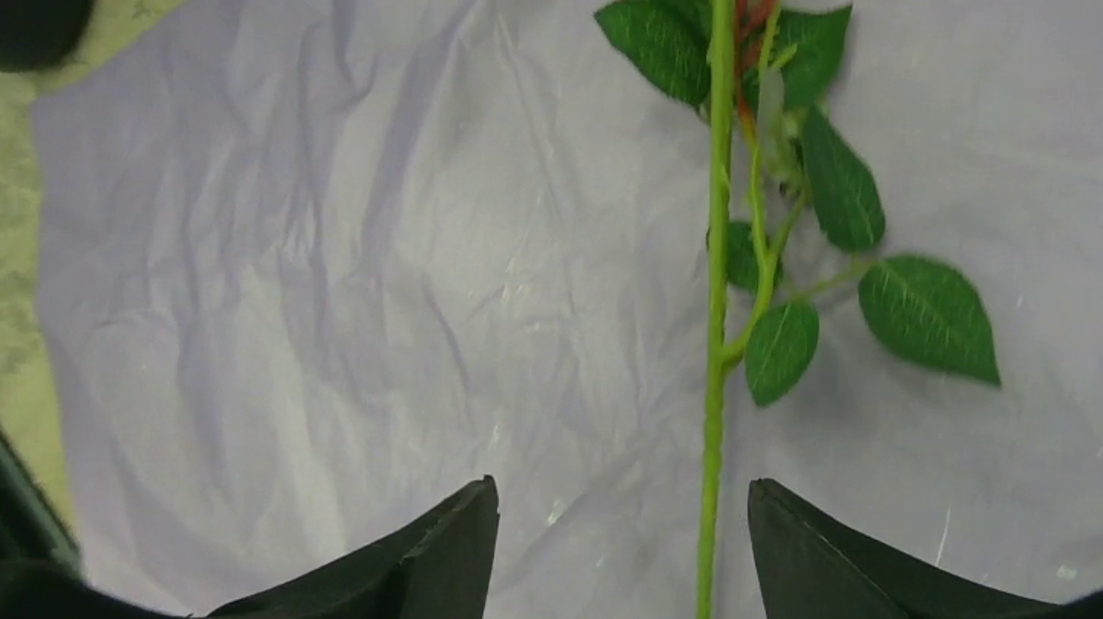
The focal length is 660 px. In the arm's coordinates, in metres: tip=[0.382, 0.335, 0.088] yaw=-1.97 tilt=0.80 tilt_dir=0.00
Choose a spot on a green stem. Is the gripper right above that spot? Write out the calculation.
Green stem: pixel (717, 352)
Going straight down, the gripper lands at: (703, 440)
Offset right in the picture ≈ 0.006 m
Offset up in the picture ≈ 0.029 m
Picture right, in the arm's axes = (cos(yaw), sin(yaw)) = (cos(-1.97), sin(-1.97)) = (-0.389, -0.921)
Picture up, in the arm's axes = (-sin(yaw), cos(yaw)) = (0.921, -0.389)
Move = offset right · picture right + offset up · picture up = 0.006 · (-0.389, -0.921) + 0.029 · (0.921, -0.389) = (0.024, -0.017) m
New position = tip + move = (0.382, 0.335) + (0.024, -0.017) = (0.406, 0.318) m
Distance to move = √(0.024² + (-0.017)²) = 0.029 m
Lined up (within 0.02 m)? 0.029 ≥ 0.02, so no
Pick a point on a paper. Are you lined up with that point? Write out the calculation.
Paper: pixel (371, 301)
Going straight down, the gripper lands at: (703, 440)
Offset right in the picture ≈ -0.133 m
Offset up in the picture ≈ 0.047 m
Picture right, in the arm's axes = (cos(yaw), sin(yaw)) = (cos(-1.97), sin(-1.97)) = (-0.389, -0.921)
Picture up, in the arm's axes = (-sin(yaw), cos(yaw)) = (0.921, -0.389)
Move = offset right · picture right + offset up · picture up = -0.133 · (-0.389, -0.921) + 0.047 · (0.921, -0.389) = (0.095, 0.104) m
New position = tip + move = (0.382, 0.335) + (0.095, 0.104) = (0.477, 0.439) m
Distance to move = √(0.095² + 0.104²) = 0.141 m
Lined up (within 0.02 m)? 0.141 ≥ 0.02, so no
